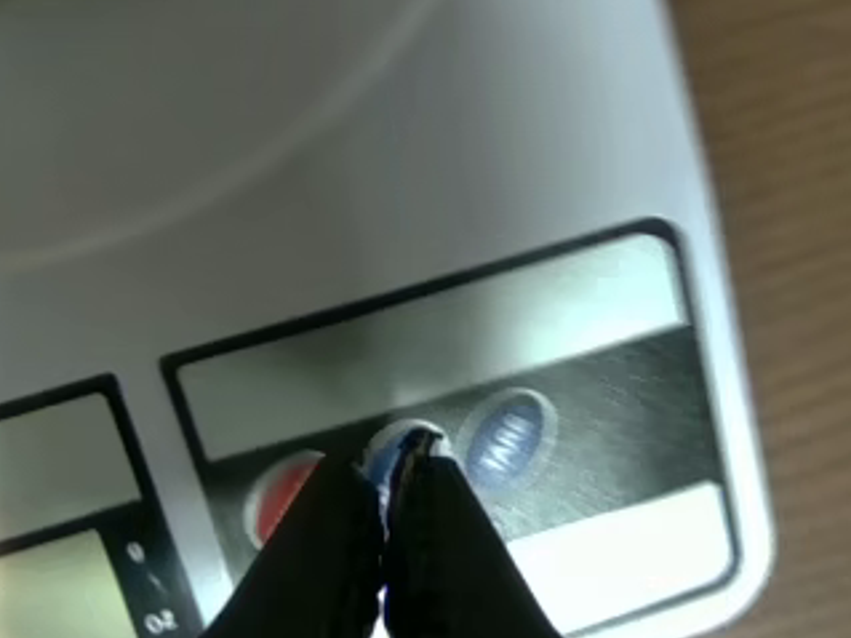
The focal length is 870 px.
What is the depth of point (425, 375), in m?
0.112
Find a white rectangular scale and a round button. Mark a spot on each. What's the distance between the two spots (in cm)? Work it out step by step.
White rectangular scale: pixel (262, 206), depth ~ 10.7 cm
Round button: pixel (268, 484), depth ~ 11.2 cm
Difference across the image ~ 3.6 cm
Depth difference = 11.2 - 10.7 = 0.5 cm
Total distance = sqrt(difference across the image**2 + depth difference**2) = sqrt(3.6**2 + 0.5**2) = 3.6 cm
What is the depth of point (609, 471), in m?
0.117
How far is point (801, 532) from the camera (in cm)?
13.9
